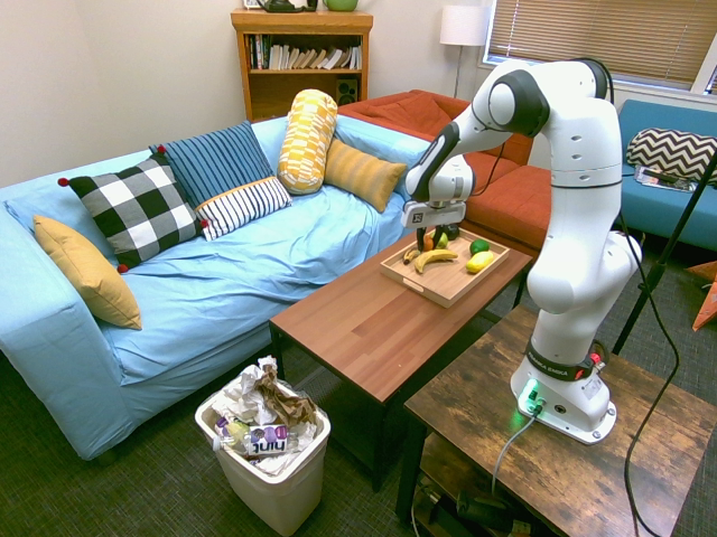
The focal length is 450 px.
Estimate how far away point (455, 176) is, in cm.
112.3
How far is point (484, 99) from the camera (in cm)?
88.2
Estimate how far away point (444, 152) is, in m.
0.998
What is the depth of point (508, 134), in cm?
93.9
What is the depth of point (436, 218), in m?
1.312
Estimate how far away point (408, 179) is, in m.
1.133
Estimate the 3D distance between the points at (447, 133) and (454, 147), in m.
0.033
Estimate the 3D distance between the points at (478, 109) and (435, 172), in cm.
19.2
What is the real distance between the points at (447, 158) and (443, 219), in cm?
33.3
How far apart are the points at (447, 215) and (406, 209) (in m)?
0.138
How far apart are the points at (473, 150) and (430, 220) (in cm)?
35.0
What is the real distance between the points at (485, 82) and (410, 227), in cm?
49.6
